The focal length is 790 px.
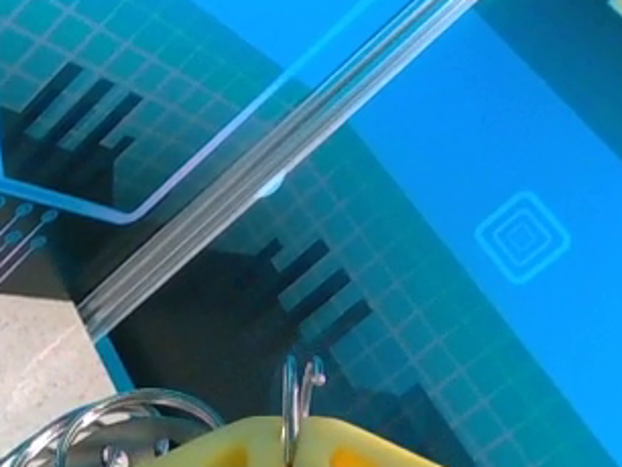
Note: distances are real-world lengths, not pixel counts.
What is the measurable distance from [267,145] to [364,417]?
0.326m

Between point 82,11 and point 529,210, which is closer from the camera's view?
point 82,11

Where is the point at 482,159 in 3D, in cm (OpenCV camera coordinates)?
(18.1, -7.9, 84.2)

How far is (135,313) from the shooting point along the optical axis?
1013mm

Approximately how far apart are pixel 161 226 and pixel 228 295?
11.8 cm

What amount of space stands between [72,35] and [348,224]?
385 mm

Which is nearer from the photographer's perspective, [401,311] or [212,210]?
[401,311]

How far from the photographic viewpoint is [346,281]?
0.892 meters

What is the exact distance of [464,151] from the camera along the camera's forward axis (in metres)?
0.852

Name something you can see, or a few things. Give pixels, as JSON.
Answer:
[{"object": "keyring", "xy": [291, 405]}]

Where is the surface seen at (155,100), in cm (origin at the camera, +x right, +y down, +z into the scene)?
(-15.4, -13.2, 76.9)

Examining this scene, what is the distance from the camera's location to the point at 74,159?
77.2 cm

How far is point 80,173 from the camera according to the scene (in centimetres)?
79.4

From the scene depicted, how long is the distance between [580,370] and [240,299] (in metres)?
0.385

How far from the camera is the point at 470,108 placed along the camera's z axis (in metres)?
0.855

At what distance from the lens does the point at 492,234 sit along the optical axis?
0.828 meters

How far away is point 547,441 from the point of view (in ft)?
2.557

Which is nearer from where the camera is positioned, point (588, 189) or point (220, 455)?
point (220, 455)
